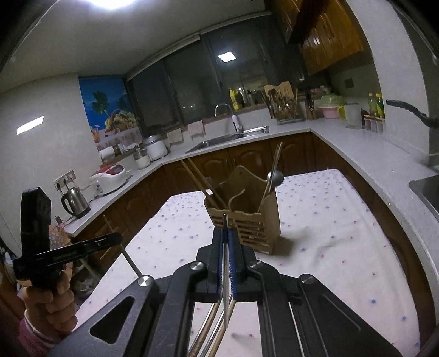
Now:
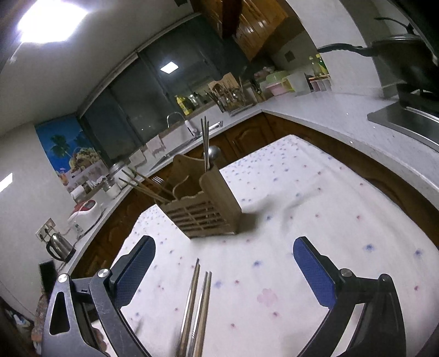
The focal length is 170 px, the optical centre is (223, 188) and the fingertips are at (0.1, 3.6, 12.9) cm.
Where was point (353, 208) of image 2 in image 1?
[372, 265]
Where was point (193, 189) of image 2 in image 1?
[244, 203]
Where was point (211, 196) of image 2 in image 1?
[265, 219]
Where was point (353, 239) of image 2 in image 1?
[364, 291]
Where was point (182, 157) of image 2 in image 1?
[244, 170]
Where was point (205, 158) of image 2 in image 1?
[269, 181]
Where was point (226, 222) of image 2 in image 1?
[267, 243]
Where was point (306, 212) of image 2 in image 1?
[335, 256]
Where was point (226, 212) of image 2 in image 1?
[270, 235]
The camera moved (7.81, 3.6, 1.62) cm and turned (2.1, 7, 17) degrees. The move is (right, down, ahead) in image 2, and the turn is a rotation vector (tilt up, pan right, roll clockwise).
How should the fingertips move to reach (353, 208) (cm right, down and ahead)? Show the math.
Match in image 1: (372, 265)
Lens distortion: too large to triangulate
Depth ≈ 21.5 cm
Right of the camera ≈ 21.3 cm
Down from the camera ≈ 3.3 cm
Offset = (right, down, depth) − fingertips = (21.3, 3.3, 21.5) − (0.1, 3.6, 12.9) = (21.2, -0.3, 8.6) cm
Would closing now pinch that exact spot? no
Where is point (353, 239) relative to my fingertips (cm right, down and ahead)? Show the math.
Match in image 1: (364, 291)
Lens distortion: too large to triangulate
Depth ≈ 18.0 cm
Right of the camera ≈ 18.6 cm
Down from the camera ≈ 7.2 cm
Offset = (right, down, depth) − fingertips = (18.6, 7.2, 18.0) − (0.1, 3.6, 12.9) = (18.5, 3.6, 5.1) cm
Would closing now pinch that exact spot? no
